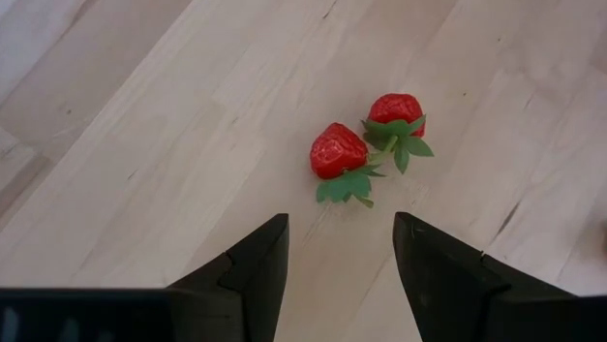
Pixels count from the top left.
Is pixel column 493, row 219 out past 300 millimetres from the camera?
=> no
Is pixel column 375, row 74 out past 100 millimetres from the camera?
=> yes
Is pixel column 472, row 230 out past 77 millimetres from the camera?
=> yes
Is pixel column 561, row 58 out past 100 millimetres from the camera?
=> yes
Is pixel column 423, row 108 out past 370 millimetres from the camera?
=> no
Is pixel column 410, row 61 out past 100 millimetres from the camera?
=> yes
